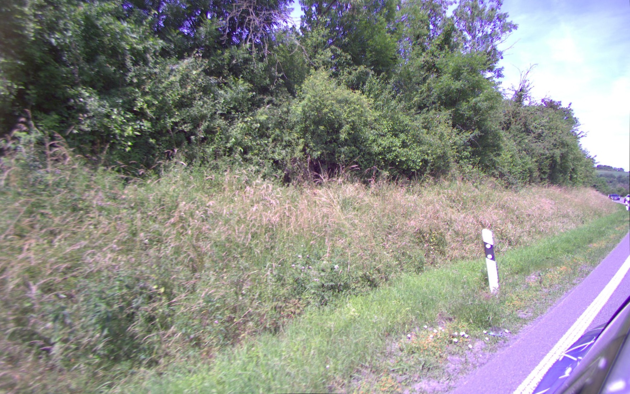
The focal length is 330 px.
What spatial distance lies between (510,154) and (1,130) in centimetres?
1963

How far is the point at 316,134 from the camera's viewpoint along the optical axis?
833cm

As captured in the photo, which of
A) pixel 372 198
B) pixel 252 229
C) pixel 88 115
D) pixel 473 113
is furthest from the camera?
pixel 473 113

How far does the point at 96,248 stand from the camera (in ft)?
12.1

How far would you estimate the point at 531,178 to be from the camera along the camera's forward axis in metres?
21.4

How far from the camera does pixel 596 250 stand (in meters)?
8.65

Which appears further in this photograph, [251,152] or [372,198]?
[372,198]

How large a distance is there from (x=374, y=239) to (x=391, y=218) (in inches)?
48.5

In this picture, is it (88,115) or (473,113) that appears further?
(473,113)

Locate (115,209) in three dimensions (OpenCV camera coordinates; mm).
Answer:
(-2737, 218, 4575)

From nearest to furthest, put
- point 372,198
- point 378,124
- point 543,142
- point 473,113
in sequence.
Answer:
point 372,198, point 378,124, point 473,113, point 543,142

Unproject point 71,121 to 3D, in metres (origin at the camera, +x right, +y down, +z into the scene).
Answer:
(-3.88, -1.11, 5.27)

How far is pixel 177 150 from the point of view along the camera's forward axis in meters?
6.33

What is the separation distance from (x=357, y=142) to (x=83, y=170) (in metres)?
7.05

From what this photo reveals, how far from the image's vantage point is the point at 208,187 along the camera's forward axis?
637cm

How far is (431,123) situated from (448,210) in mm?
3964

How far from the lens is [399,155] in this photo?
1034cm

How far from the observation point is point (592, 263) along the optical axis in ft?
23.4

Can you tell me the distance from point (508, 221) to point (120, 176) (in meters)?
10.2

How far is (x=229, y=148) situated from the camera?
7.45m

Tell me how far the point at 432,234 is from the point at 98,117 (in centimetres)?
687

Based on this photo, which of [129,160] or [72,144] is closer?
[72,144]

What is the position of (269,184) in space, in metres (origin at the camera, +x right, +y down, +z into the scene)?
(-0.87, -0.19, 6.86)
